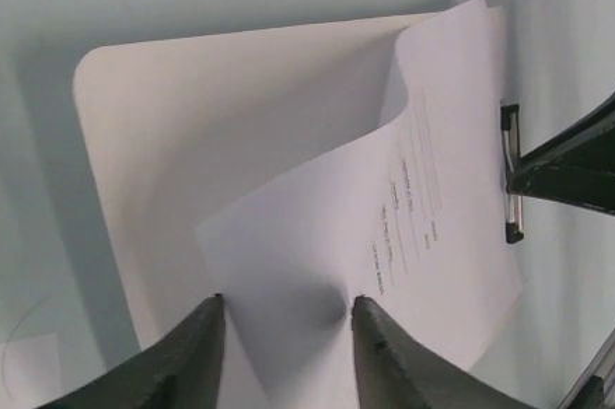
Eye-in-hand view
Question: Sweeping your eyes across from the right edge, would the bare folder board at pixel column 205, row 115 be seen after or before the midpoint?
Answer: after

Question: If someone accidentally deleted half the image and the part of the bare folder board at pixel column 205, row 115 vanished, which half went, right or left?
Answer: left

